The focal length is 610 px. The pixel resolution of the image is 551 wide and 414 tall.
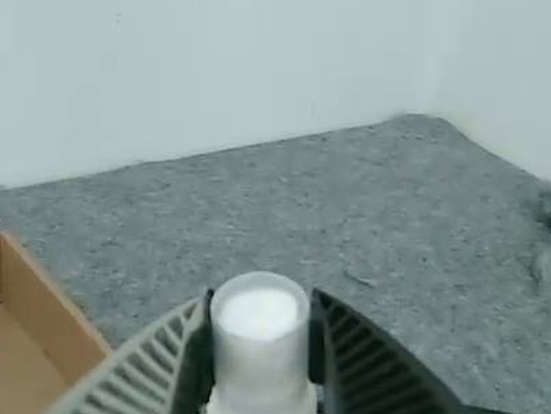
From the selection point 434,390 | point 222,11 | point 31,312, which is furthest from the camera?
point 222,11

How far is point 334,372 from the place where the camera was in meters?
0.107

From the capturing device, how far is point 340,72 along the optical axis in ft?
2.018

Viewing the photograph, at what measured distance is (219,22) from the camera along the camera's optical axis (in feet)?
1.681

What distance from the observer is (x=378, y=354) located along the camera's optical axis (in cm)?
10.9

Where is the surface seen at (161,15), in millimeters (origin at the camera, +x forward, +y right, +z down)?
(482, -89, -149)

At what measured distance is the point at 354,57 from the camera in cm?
61.4

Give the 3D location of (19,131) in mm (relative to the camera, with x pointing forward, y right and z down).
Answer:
(470, -193, -57)

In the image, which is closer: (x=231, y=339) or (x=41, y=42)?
(x=231, y=339)

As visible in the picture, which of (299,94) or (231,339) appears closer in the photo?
(231,339)

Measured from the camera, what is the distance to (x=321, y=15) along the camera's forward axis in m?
0.563

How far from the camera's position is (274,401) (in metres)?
0.128

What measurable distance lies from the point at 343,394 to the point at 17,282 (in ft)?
0.928

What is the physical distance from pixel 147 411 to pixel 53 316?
9.74 inches

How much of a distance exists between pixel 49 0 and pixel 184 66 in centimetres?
12.2

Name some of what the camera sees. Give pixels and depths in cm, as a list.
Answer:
- smooth white wall (202, 2): 49.3 cm

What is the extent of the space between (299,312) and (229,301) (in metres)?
0.015

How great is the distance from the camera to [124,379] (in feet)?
0.327
